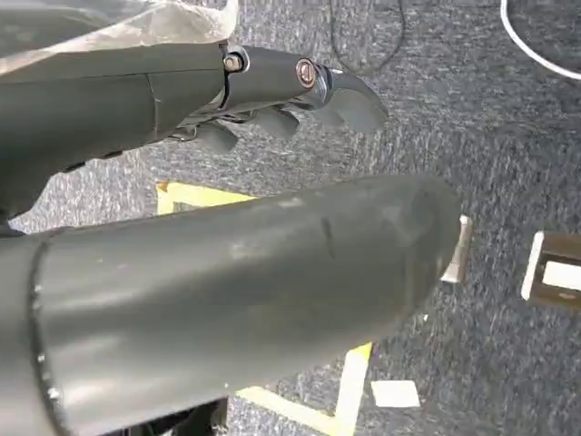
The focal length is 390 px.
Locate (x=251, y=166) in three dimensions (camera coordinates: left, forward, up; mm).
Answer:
(81, 814, 107)

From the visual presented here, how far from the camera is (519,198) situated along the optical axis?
2.088 ft

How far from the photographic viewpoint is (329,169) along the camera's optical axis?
2.462ft

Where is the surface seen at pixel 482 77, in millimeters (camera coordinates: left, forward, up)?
(-304, 624, 222)

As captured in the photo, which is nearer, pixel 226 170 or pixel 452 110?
pixel 452 110

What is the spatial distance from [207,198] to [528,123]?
62.0cm

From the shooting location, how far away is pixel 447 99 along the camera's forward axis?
0.650 meters

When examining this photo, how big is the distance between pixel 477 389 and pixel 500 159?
41.7cm

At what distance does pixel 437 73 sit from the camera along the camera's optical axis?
648 mm

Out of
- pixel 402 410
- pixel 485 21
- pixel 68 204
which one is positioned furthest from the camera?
pixel 68 204

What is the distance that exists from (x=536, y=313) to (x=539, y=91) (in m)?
0.359

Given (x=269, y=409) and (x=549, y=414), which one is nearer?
(x=549, y=414)

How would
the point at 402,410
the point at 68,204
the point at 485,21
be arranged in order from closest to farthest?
the point at 485,21 → the point at 402,410 → the point at 68,204

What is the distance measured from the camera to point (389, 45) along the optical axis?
0.667 m

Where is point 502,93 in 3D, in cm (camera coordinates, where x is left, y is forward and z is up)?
(-33.2, 61.8, 19.6)

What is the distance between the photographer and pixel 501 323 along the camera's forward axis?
2.239 feet

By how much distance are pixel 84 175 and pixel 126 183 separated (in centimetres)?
15.2

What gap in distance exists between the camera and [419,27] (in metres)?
0.644

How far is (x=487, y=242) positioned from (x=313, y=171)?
33.1cm

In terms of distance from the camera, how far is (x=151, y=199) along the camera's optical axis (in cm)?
93.8

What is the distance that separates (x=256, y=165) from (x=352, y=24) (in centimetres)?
31.9

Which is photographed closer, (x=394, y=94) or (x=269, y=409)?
(x=394, y=94)

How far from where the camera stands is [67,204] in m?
1.069
